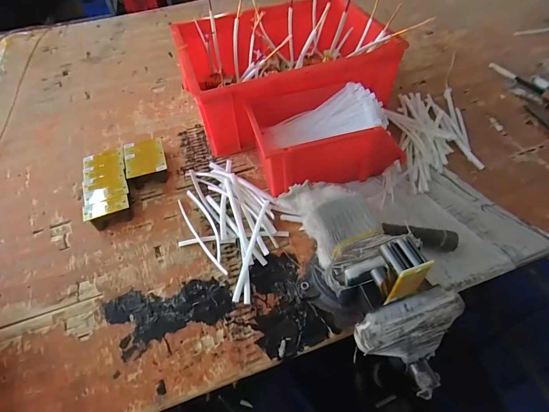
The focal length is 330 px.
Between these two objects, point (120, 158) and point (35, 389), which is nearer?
point (35, 389)

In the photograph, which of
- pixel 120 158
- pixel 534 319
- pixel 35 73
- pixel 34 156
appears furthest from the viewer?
pixel 35 73

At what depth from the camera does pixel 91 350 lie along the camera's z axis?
0.423 metres

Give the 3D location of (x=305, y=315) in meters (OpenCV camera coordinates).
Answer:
(0.042, 0.149, 0.443)

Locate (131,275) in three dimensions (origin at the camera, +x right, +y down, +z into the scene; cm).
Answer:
(-21.5, 10.4, 49.0)

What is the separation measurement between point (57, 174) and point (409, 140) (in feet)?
2.323

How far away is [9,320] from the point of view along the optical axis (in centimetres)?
45.5

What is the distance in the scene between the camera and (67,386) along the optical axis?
0.400 m

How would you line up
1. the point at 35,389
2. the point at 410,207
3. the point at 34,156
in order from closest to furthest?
1. the point at 35,389
2. the point at 410,207
3. the point at 34,156

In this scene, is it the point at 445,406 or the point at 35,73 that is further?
the point at 445,406

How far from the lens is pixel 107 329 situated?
1.444 ft

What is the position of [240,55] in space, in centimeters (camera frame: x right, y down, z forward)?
(-7.6, -33.2, 71.8)

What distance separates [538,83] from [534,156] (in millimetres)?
341

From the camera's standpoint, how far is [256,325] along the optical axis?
0.436m

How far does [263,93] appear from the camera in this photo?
1.890 feet

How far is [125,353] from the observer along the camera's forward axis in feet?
1.379

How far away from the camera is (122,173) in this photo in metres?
0.588

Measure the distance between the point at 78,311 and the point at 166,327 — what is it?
134 mm

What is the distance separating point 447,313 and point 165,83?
827mm

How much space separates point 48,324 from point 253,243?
30.4cm

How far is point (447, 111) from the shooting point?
75.5cm

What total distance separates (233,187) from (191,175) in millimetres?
89
